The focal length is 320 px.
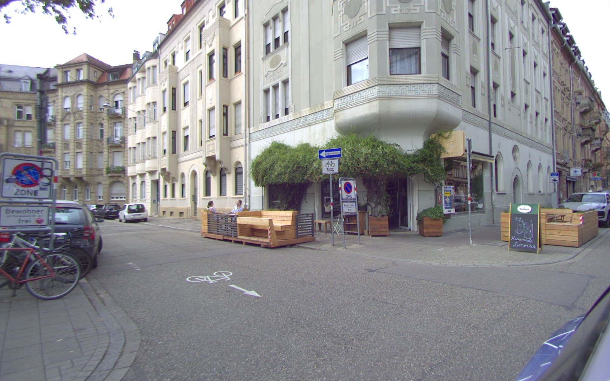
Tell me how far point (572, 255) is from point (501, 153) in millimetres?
11327

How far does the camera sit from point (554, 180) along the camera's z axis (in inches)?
924

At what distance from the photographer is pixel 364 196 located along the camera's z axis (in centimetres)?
1212

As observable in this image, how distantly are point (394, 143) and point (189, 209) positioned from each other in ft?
61.3

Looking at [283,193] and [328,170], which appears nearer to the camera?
[328,170]

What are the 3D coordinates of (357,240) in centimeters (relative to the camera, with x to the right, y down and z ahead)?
(190, 171, 1053)

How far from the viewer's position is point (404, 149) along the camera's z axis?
1136cm

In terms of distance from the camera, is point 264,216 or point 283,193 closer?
point 264,216

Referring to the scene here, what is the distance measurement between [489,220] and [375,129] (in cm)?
812

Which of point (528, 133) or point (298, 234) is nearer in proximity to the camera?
point (298, 234)

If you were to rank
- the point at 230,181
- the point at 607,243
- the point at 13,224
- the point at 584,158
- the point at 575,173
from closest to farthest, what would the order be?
the point at 13,224, the point at 607,243, the point at 230,181, the point at 575,173, the point at 584,158

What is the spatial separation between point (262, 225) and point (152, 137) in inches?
1006

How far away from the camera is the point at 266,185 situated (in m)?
17.4

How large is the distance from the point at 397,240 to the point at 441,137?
3.97 m

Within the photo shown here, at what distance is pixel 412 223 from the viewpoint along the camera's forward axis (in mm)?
12371

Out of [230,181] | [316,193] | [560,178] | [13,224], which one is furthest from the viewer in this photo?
[560,178]

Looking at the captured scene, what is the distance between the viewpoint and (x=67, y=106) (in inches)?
1635

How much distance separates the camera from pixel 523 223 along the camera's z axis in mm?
8404

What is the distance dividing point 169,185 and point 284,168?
61.2ft

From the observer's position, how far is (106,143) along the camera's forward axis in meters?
40.6

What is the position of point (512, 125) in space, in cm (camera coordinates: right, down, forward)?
(1226, -344, 1827)

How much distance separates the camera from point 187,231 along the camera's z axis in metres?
16.8

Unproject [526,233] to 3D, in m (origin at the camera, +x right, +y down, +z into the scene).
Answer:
(5.93, 1.19, 8.29)
